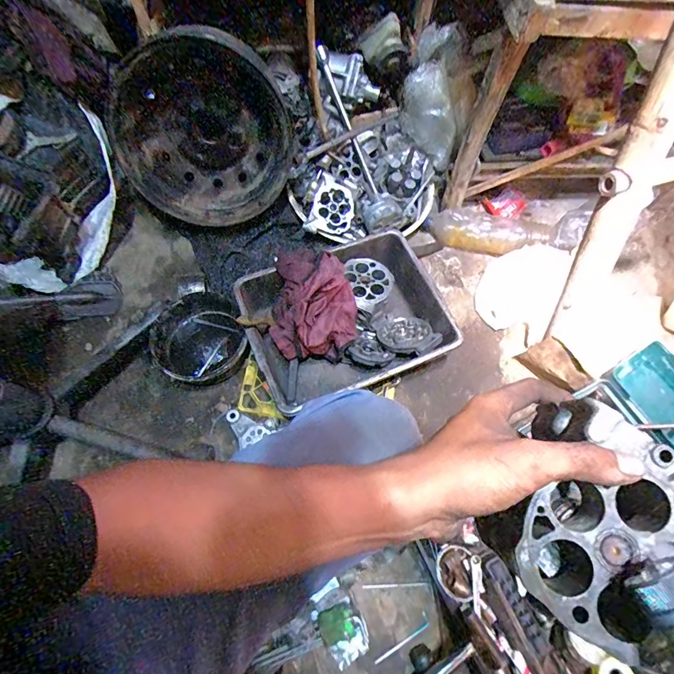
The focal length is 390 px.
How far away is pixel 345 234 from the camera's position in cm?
91.9

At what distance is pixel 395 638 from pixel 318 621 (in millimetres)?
138

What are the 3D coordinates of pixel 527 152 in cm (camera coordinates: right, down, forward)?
(45.2, -43.8, 91.7)

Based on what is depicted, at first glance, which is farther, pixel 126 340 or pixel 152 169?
pixel 152 169

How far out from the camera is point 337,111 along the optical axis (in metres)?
0.938

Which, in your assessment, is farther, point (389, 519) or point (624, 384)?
point (624, 384)

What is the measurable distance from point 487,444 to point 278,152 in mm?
936

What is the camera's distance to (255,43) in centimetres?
77.1

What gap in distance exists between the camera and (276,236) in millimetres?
954

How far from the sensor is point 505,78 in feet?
2.289

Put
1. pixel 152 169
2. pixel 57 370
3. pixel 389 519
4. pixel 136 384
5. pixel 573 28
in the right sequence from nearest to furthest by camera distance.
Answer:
pixel 389 519, pixel 573 28, pixel 57 370, pixel 136 384, pixel 152 169

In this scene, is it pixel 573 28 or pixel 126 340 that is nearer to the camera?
pixel 573 28

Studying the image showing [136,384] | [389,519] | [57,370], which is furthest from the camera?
[136,384]

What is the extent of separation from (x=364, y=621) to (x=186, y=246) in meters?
0.852

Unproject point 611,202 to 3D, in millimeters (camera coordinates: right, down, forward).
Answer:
(421, -206, 593)

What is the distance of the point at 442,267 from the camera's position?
96.2cm

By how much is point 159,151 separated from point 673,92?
89.7cm

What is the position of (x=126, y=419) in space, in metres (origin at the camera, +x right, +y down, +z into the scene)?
(-0.407, 0.160, 0.748)

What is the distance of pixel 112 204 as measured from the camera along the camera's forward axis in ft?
2.881

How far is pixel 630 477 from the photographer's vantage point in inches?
8.15

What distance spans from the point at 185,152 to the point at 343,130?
14.68 inches

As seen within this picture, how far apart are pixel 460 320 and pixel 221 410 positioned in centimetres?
57.5

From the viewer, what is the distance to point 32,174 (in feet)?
2.532
